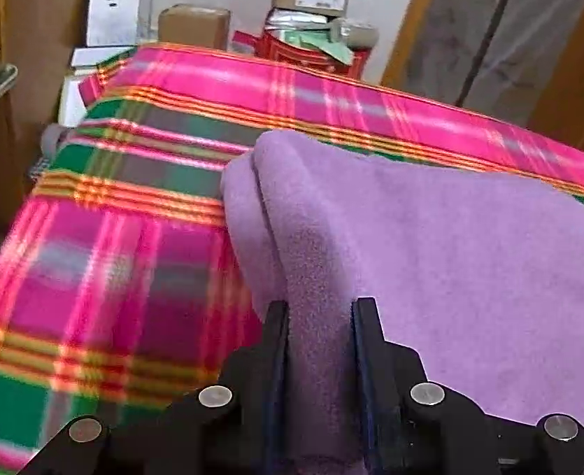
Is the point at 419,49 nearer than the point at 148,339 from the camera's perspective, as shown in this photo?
No

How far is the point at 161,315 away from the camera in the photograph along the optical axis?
0.782 feet

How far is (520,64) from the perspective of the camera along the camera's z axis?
155.4cm

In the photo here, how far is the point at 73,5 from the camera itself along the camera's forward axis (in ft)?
3.11

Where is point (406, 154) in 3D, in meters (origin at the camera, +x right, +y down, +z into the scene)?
(0.118, -0.085, 0.428)

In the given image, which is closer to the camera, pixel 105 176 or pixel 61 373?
pixel 61 373

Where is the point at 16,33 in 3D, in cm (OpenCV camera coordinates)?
(-60.2, -41.3, 70.6)

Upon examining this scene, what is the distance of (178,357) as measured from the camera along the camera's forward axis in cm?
22.4

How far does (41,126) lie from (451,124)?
983 millimetres

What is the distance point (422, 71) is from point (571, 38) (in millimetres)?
723

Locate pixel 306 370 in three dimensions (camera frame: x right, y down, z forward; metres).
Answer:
(0.003, 0.034, 0.107)

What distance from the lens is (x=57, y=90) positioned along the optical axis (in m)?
1.00

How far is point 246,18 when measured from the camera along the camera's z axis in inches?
46.08

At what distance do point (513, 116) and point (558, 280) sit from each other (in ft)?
6.20

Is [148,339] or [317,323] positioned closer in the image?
[317,323]

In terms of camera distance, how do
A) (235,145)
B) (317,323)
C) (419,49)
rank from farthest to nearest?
(419,49)
(235,145)
(317,323)

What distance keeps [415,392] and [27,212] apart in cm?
27.9

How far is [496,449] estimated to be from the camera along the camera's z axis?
0.201ft

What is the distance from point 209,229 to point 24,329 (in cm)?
14.3

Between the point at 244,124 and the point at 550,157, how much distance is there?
1.460ft

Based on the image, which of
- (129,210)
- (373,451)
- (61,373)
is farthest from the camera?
(129,210)

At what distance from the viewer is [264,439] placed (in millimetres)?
74

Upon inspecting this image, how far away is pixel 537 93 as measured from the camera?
5.401 ft
